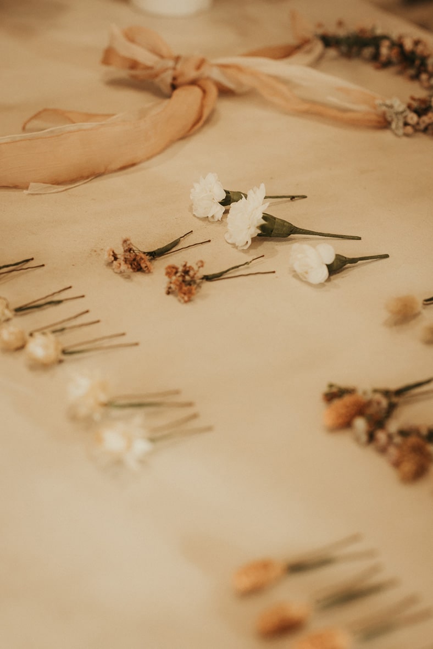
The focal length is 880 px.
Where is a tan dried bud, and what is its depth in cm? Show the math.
Location: (257, 575)
Opposite edges: (233, 585), (286, 564)
Span in the image = sqrt((286 - 233)^2 + (585 - 564)^2) = 57 px
Real span ≈ 2.8 cm
Distance from the camera = focal length * real span / span in the image = 880 * 2.8 / 57 = 43.2 cm
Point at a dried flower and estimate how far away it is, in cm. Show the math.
Location: (261, 222)
Opposite edges: (228, 217), (360, 237)
Span in the image = sqrt((360 - 228)^2 + (237 - 217)^2) = 134 px
Real span ≈ 9.3 cm
Distance from the camera = focal length * real span / span in the image = 880 * 9.3 / 134 = 61.1 cm
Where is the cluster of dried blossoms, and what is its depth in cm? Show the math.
Location: (183, 280)
Opposite edges: (175, 294), (200, 259)
Span in the image = sqrt((200 - 175)^2 + (294 - 259)^2) = 43 px
Real span ≈ 2.8 cm
Distance from the camera = focal length * real span / span in the image = 880 * 2.8 / 43 = 57.3 cm
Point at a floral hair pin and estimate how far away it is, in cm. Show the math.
Location: (294, 565)
Opposite edges: (233, 583), (371, 551)
Span in the image = sqrt((371 - 233)^2 + (583 - 551)^2) = 142 px
Real span ≈ 7.0 cm
Distance from the camera = focal length * real span / span in the image = 880 * 7.0 / 142 = 43.4 cm
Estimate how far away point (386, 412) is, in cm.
50.5
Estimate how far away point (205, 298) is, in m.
0.583
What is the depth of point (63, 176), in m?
0.679
